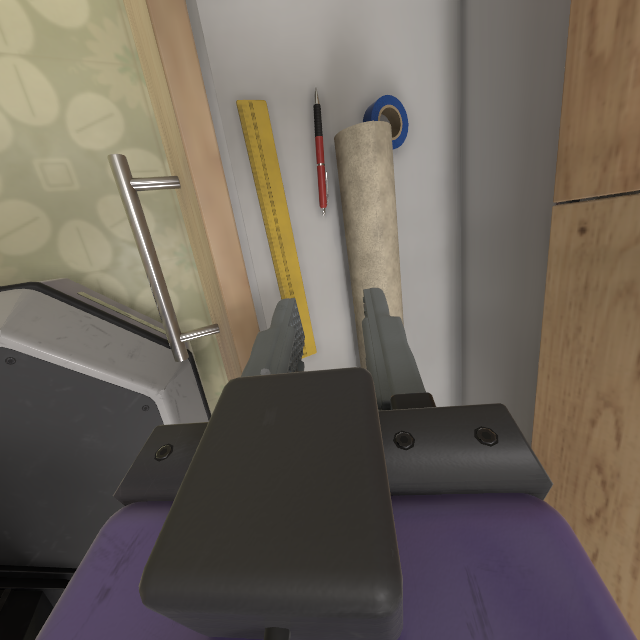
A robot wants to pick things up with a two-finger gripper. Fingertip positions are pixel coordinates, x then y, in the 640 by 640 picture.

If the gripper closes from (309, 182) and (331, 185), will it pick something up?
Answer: Yes

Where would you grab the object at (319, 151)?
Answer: [[307, 153], [329, 156]]

